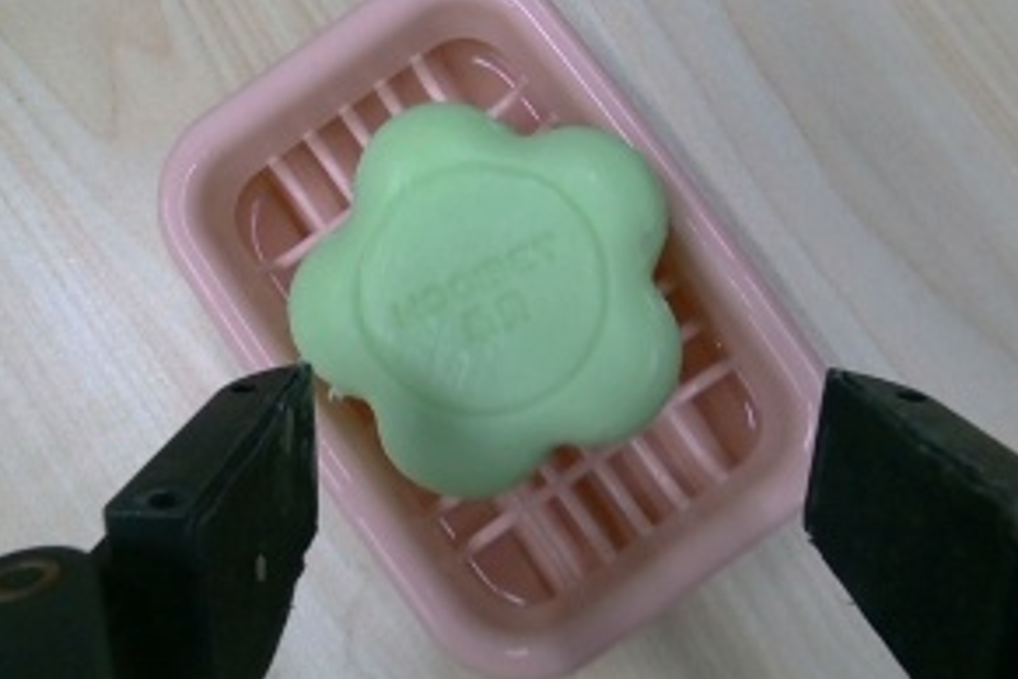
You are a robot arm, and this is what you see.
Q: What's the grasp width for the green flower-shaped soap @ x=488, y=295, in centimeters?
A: Around 5.8 centimeters
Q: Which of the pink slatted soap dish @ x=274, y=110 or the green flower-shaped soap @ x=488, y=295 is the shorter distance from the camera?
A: The green flower-shaped soap
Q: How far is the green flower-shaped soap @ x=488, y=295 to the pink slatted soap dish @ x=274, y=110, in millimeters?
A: Around 60 millimeters
